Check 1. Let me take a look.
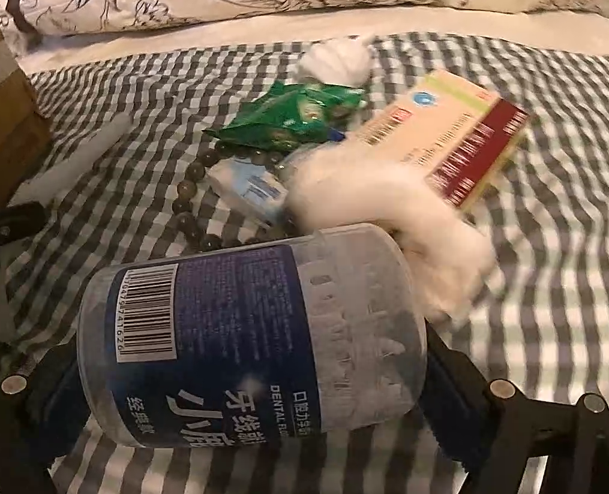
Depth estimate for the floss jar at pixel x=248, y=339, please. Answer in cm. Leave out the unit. 8.4
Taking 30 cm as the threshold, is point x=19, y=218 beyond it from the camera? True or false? False
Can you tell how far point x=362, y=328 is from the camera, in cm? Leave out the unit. 8.6
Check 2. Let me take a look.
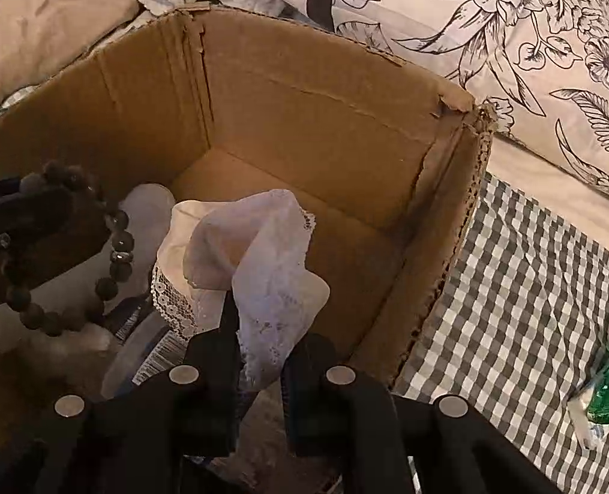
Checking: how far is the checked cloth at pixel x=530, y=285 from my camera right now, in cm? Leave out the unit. 28.6
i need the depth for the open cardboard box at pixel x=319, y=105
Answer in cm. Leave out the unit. 23.1
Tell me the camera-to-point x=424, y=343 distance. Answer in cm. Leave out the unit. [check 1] 8.8
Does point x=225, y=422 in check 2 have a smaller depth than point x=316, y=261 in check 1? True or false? True
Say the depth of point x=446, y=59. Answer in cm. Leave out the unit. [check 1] 25.6
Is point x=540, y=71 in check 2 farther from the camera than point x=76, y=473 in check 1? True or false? True
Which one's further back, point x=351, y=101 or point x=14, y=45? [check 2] point x=14, y=45
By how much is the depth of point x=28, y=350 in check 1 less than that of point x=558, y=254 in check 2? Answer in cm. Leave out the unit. 14.7
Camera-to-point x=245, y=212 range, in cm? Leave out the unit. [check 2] 11.9
